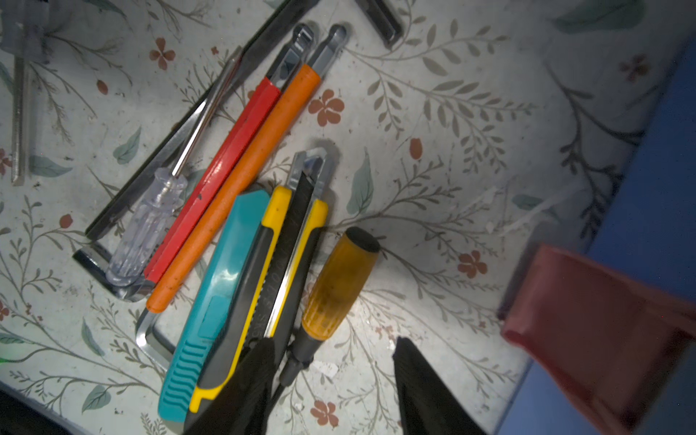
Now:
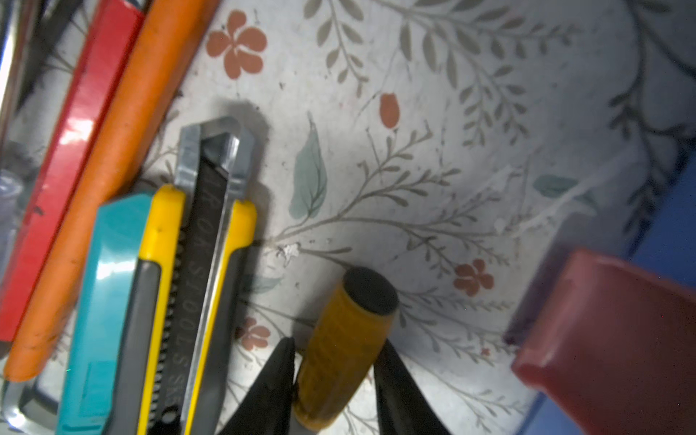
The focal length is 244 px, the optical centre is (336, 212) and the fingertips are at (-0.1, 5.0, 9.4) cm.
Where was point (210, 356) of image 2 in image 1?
[286, 303]
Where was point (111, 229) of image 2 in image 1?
[242, 209]
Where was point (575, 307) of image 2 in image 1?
[542, 284]
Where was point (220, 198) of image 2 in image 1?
[308, 196]
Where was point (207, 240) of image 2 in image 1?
[297, 222]
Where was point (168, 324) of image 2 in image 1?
[267, 274]
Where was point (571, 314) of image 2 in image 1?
[539, 290]
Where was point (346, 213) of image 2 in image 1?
[384, 212]
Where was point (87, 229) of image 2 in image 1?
[226, 209]
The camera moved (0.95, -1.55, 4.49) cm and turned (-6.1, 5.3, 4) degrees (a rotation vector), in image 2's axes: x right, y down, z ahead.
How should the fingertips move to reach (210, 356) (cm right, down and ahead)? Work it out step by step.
Same point in image 1: (286, 303)
Lens distortion: small
Without the rotation = (286, 303) rotated by (6.1, -5.3, -4) degrees = (270, 280)
Parallax in y = 280 - 356 = -76 px
Pixels from centre = 280 - 212 = 68 px
Depth = (focal length · move down - pixels from centre · move ahead) / parallax = (244 · (-1.55) - 68 · 4.49) / (-76) = (-378.2 - 305.32) / (-76) = -683.52 / (-76) = 9.0 cm
Right of the camera ≈ -4.6 cm
Down from the camera ≈ 5.0 cm
Offset = (right, down, depth) - fingertips = (-4.6, 5.0, 9.0) - (-0.1, 5.0, 9.4) = (-4.5, 0.0, -0.4) cm
Is that point where the fingertips would close? maybe
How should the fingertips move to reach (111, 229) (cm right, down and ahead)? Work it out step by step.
Same point in image 1: (242, 209)
Lens distortion: small
Without the rotation = (242, 209) rotated by (6.1, -5.3, -4) degrees = (214, 190)
Parallax in x = 214 - 111 = 103 px
Pixels from centre = 214 - 336 = -122 px
Depth = (focal length · move right - pixels from centre · move ahead) / parallax = (244 · 0.95 - (-122) · 4.49) / 103 = (231.8 - (-547.78)) / 103 = 779.58 / 103 = 7.6 cm
Right of the camera = (x - centre x) · depth / focal length = (111 - 336) · 7.6 / 244 = -7.0 cm
Down from the camera = (y - centre y) · depth / focal length = (229 - 212) · 7.6 / 244 = 0.5 cm
Offset = (right, down, depth) - fingertips = (-7.0, 0.5, 7.6) - (-0.1, 5.0, 9.4) = (-6.9, -4.5, -1.8) cm
Is that point where the fingertips would close? no
